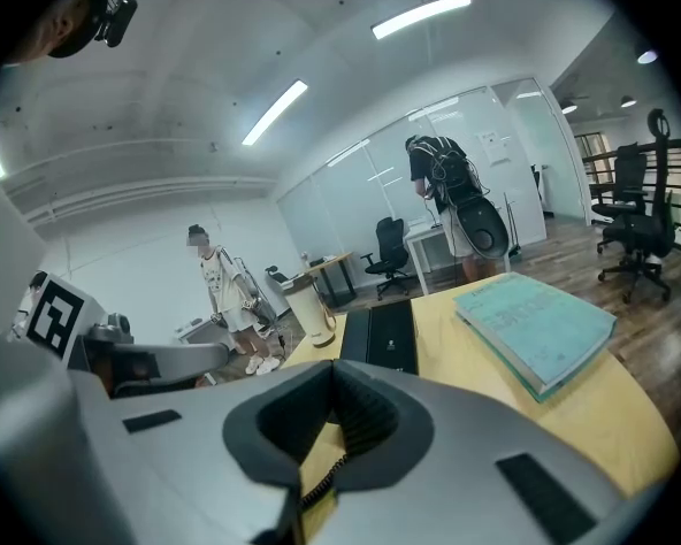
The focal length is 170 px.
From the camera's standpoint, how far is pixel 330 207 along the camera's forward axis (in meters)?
3.059

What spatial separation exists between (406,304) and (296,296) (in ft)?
0.778

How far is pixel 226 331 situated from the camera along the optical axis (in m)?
2.257

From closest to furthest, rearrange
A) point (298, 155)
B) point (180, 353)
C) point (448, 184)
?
point (180, 353), point (448, 184), point (298, 155)

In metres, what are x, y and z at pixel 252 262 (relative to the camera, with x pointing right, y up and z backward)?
(-1.617, 0.185, -2.973)

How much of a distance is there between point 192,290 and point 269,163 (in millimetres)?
2671

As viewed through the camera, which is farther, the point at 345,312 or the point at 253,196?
the point at 253,196

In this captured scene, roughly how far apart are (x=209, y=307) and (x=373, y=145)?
357.8 cm

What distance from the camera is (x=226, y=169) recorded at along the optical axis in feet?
8.289

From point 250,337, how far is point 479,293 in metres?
1.906

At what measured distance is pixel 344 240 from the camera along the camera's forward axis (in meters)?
3.135

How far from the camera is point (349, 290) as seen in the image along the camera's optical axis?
10.645 ft

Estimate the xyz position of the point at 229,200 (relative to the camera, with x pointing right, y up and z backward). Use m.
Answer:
(-2.138, 1.411, -2.876)

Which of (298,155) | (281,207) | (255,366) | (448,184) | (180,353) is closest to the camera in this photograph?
(180,353)

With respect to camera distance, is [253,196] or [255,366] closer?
[255,366]

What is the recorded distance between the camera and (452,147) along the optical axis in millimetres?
1027

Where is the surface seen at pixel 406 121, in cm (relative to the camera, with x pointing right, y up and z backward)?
(101.3, 227.3, -206.0)

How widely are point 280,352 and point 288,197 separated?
2.992 m

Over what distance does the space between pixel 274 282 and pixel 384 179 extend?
8.717 ft

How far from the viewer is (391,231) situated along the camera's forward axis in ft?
8.154

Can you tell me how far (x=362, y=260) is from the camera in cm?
307.9

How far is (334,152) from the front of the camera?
2.701 meters

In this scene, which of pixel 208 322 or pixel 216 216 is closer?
pixel 208 322
